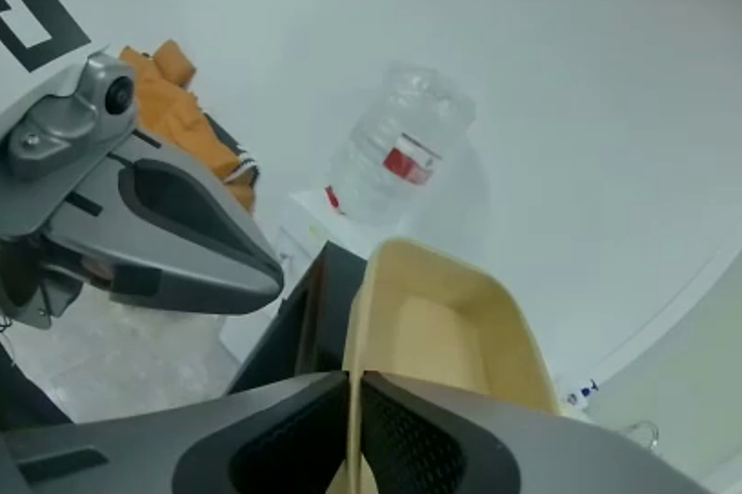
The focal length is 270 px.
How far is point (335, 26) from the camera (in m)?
0.89
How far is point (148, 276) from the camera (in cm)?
8.5
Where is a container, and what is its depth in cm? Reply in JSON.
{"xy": [417, 118], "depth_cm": 63.2}
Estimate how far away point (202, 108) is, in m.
1.28
